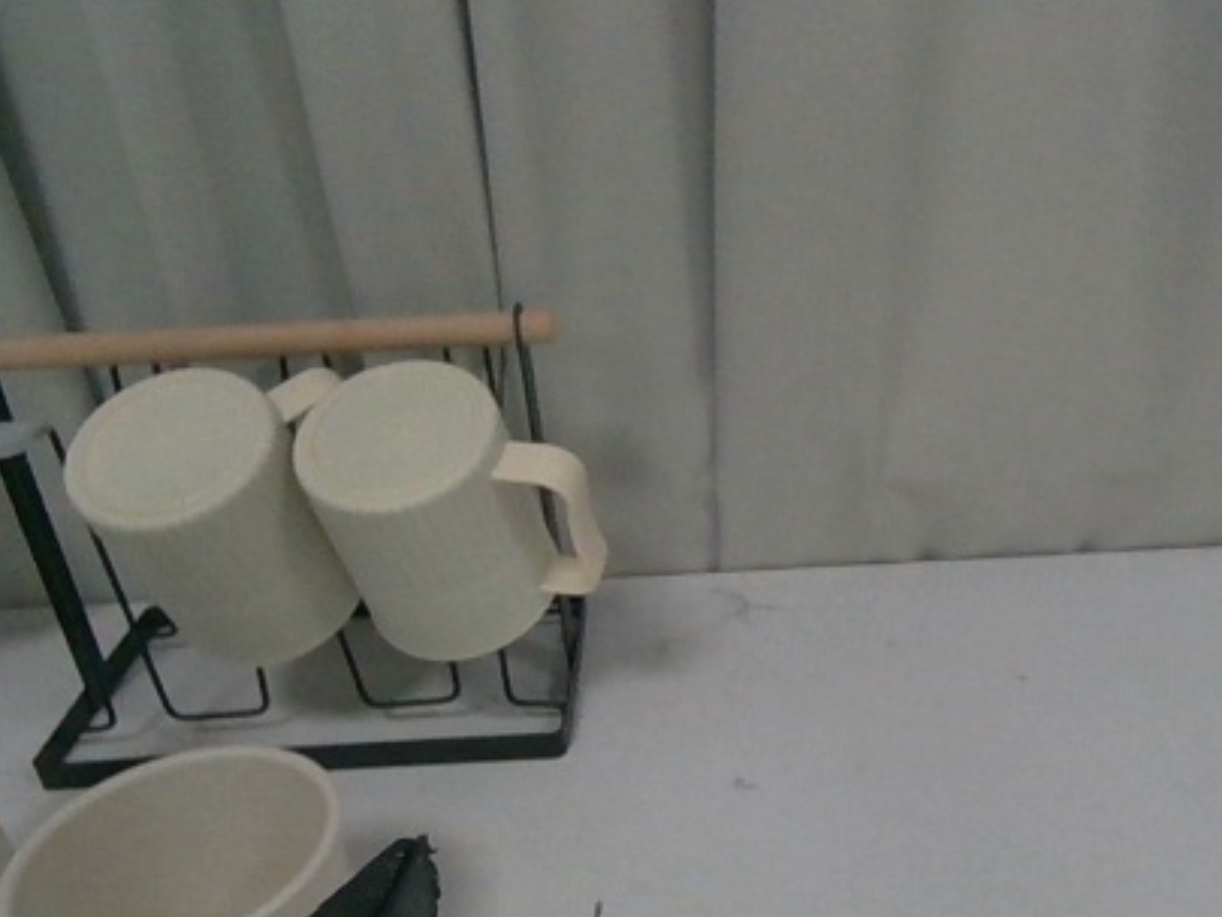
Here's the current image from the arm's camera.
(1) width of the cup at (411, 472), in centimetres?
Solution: 8.5
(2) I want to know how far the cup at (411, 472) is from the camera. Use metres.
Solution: 0.418
